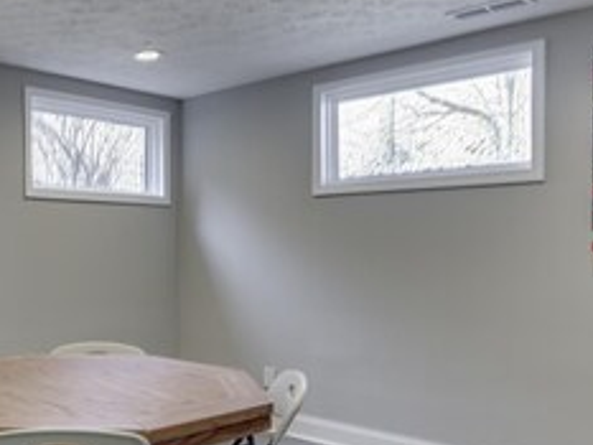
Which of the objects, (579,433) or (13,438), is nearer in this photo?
(13,438)

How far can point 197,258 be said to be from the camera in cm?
488

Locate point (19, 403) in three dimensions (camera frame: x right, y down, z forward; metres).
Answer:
(-0.83, 0.55, 1.86)

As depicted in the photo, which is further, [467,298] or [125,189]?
[125,189]

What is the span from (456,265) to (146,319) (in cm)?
204

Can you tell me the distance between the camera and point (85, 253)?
425cm

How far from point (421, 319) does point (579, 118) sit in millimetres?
1233

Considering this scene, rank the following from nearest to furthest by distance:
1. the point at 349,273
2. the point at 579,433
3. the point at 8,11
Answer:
the point at 8,11 < the point at 579,433 < the point at 349,273

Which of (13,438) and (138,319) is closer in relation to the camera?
(13,438)

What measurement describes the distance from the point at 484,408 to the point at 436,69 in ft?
5.96

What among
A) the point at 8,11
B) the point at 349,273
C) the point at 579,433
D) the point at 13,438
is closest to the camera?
the point at 13,438

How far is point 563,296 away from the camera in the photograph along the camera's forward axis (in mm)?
3714

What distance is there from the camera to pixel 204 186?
487 cm

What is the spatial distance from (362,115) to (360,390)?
64.7 inches

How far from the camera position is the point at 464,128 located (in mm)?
4068

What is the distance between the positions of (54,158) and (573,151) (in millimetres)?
2816

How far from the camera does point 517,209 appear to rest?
12.6 ft

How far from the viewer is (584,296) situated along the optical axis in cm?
367

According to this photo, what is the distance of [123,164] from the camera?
470cm

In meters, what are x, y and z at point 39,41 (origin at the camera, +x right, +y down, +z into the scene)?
(-1.37, -0.97, 3.42)

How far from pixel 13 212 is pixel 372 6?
224 centimetres

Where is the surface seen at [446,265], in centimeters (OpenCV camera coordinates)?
(74, 25, 401)

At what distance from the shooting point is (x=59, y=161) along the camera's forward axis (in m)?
4.19
